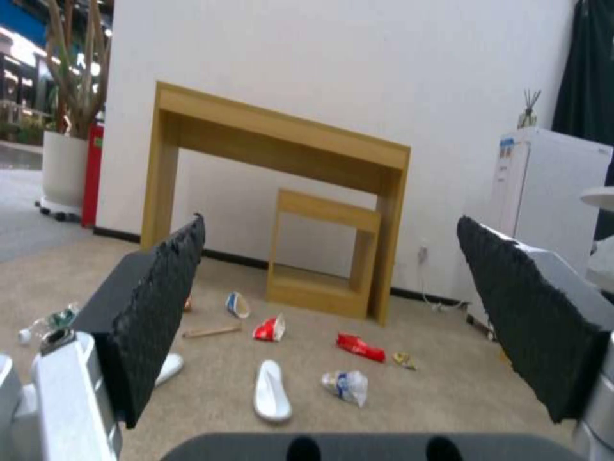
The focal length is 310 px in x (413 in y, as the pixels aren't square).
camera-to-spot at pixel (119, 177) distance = 2.10 m
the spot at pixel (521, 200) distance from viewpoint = 1.81 m
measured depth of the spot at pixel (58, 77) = 2.20 m
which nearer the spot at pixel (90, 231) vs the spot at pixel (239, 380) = the spot at pixel (239, 380)
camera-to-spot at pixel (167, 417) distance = 0.80 m
